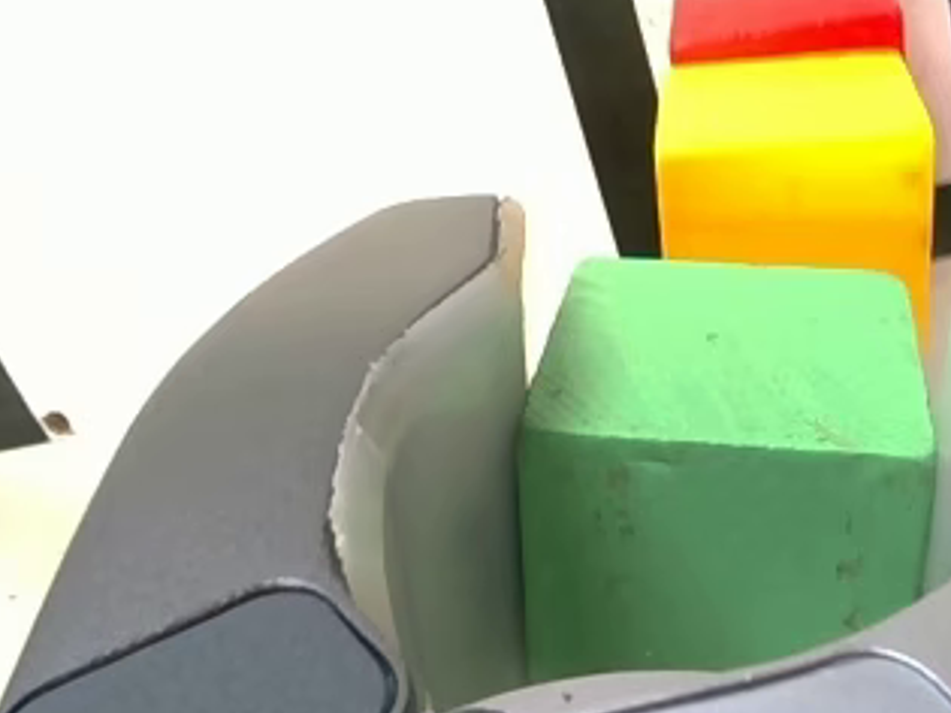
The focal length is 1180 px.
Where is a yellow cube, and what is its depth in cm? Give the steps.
Location: (789, 164)
Edges: (659, 199), (931, 199)
Span in the image = 931 − 659 = 272 px
Physical span ≈ 4.0 cm
Depth = focal length × physical span / span in the image = 1180 × 4.0 / 272 = 17.4 cm
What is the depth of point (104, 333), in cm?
30.7
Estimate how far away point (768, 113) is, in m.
0.184
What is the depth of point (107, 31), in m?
0.265
